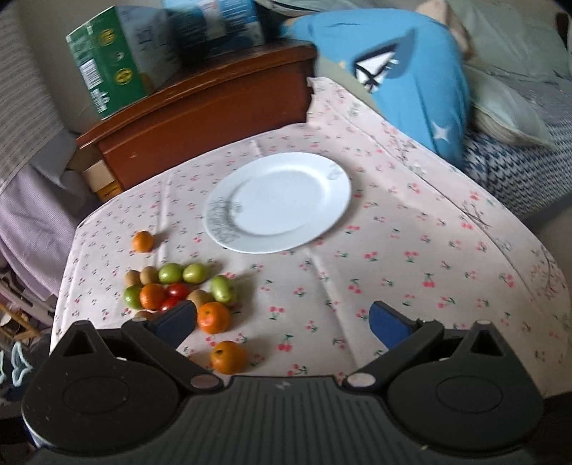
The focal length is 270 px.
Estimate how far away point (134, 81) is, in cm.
35.2
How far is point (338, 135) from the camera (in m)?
0.430
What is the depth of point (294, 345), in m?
0.229
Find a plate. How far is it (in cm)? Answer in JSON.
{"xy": [279, 202], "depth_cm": 36.3}
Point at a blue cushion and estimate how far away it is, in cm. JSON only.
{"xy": [404, 75], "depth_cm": 21.9}
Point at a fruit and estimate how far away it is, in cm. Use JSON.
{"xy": [179, 290], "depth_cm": 28.7}
